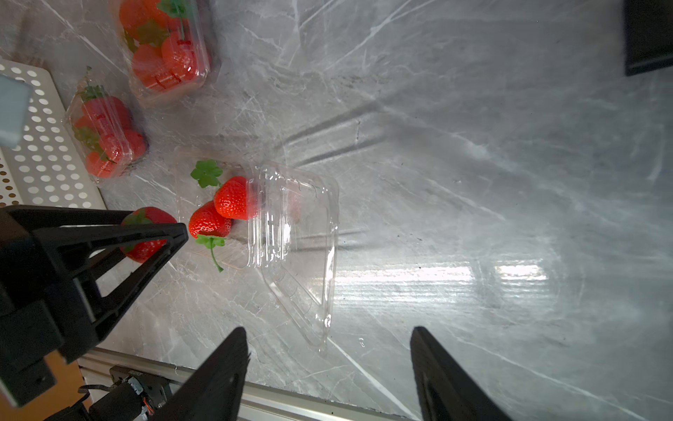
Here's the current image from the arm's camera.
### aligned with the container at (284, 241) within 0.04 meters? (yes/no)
no

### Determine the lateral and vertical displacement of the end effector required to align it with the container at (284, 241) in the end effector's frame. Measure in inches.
1.9 left / 1.9 down

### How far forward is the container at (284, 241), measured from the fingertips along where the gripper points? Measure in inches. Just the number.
5.2

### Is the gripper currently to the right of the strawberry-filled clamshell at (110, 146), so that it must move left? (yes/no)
yes

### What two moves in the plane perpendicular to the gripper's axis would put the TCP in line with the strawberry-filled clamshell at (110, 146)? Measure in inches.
10.0 left / 0.9 up

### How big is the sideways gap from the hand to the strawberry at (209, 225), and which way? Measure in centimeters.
12.1 left

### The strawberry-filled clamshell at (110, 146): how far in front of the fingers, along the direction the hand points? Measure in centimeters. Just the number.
20.5

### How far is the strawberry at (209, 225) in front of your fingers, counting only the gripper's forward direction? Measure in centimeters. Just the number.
13.7

